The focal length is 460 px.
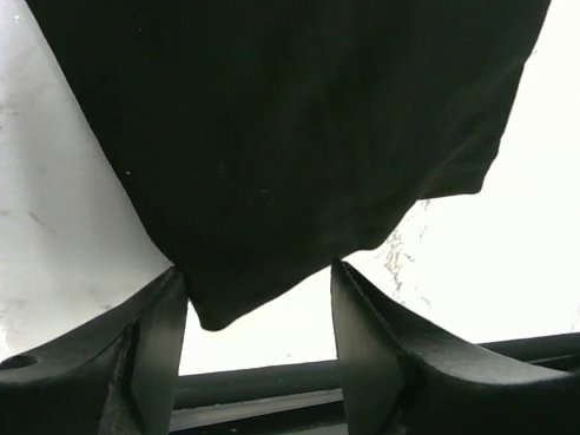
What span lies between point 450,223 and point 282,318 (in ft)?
0.253

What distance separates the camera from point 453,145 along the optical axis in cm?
15.1

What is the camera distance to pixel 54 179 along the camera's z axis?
0.120 m

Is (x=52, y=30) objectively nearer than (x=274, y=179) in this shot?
Yes

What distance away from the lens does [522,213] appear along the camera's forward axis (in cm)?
20.3

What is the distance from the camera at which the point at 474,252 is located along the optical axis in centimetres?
20.2

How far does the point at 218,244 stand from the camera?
0.462 ft

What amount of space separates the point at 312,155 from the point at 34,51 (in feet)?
0.257

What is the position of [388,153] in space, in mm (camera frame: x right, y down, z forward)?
(30, -20, 144)

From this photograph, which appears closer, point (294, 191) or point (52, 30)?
point (52, 30)

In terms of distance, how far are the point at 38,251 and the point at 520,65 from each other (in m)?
0.158

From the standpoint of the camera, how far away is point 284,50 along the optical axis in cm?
12.5

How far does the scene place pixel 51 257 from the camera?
5.10 inches

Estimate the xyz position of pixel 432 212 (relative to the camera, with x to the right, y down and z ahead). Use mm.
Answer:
(54, -2, 182)

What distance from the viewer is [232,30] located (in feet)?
0.389

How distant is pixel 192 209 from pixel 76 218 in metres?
0.033

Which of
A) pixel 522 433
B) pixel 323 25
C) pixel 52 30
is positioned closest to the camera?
pixel 522 433

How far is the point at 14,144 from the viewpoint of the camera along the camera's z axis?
112mm

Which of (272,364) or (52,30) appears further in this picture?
(272,364)

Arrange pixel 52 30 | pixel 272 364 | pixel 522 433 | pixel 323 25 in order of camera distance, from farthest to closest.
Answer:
pixel 272 364 > pixel 323 25 > pixel 52 30 > pixel 522 433

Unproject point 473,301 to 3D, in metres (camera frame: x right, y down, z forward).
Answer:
(0.084, 0.039, 0.218)

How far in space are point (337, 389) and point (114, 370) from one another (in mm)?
149
